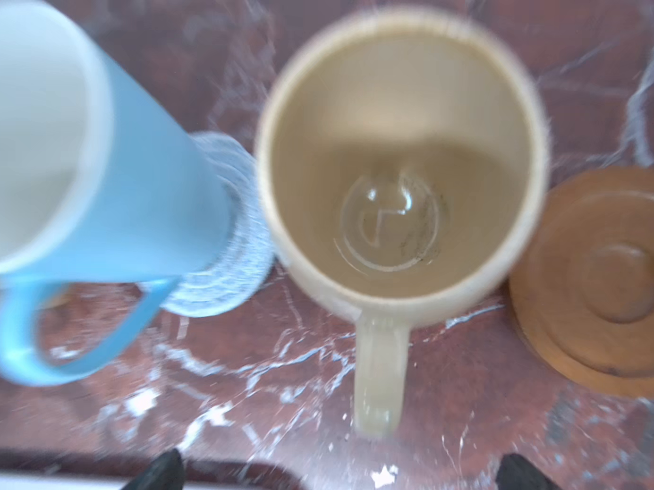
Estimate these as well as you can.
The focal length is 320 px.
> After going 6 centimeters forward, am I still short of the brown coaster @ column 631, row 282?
Yes.
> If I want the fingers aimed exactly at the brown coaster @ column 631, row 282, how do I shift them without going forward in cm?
Adjust 15.5 centimeters right and 1.4 centimeters up.
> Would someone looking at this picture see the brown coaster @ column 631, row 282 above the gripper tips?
Yes.
